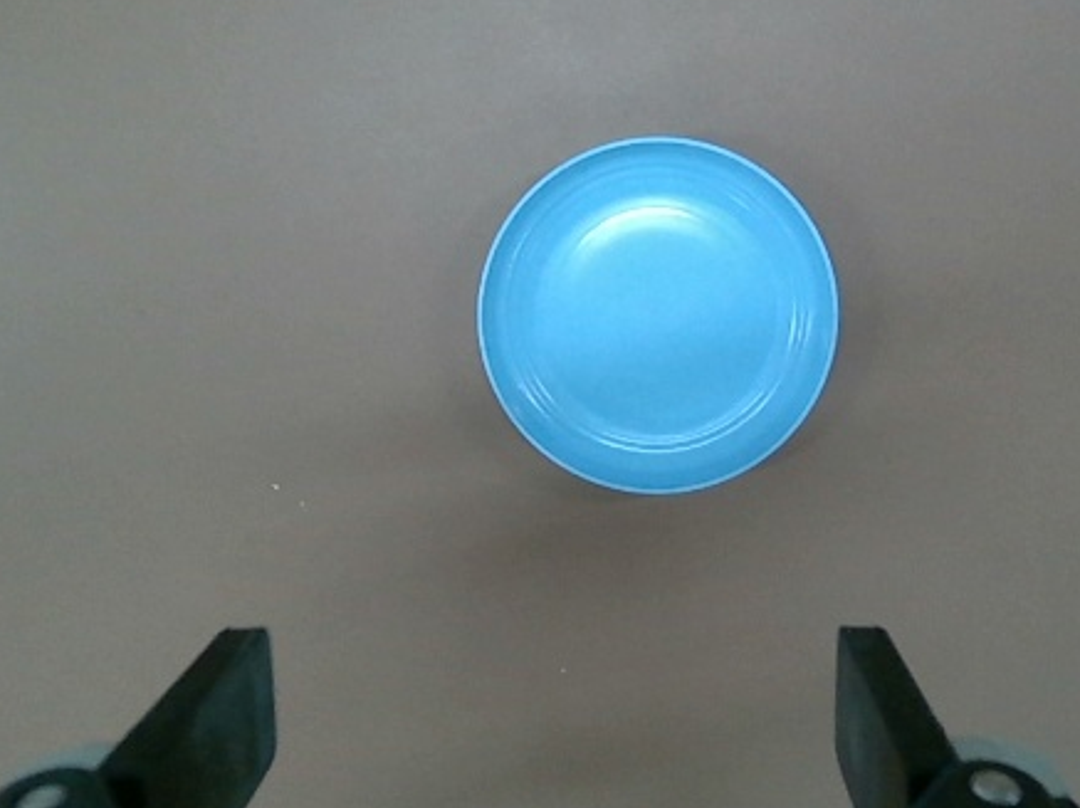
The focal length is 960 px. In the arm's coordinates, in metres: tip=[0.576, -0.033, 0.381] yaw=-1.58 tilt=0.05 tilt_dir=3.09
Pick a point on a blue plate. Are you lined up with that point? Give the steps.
Blue plate: pixel (658, 312)
Going straight down, the gripper lands at: (602, 305)
Gap right in the image ≈ 0.032 m
Gap up in the image ≈ -0.005 m
Image right, in the arm's axes = (cos(yaw), sin(yaw)) = (cos(-1.58), sin(-1.58)) = (-0.009, -1.000)
Image up, in the arm's axes = (-sin(yaw), cos(yaw)) = (1.000, -0.009)
Move = gap right × image right + gap up × image up = 0.032 × (-0.009, -1.000) + (-0.005) × (1.000, -0.009) = (-0.005, -0.032) m
Target = tip + move = (0.576, -0.033) + (-0.005, -0.032) = (0.571, -0.065) m
Distance to move = √((-0.005)² + (-0.032)²) = 0.032 m
Lined up (within 0.02 m)? 0.032 ≥ 0.02, so no
